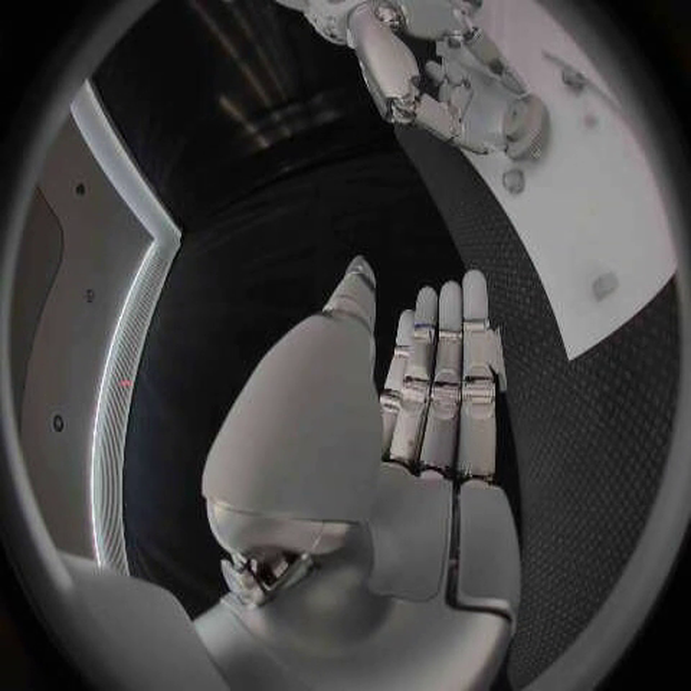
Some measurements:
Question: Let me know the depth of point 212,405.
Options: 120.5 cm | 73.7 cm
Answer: 73.7 cm

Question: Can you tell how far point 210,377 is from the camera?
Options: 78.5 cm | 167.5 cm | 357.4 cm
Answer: 78.5 cm

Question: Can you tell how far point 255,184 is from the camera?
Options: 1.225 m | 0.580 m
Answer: 1.225 m

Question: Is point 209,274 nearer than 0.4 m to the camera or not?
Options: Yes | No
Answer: No

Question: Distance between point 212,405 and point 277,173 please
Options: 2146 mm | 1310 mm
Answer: 1310 mm

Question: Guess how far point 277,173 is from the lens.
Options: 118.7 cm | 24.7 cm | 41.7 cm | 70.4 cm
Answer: 118.7 cm

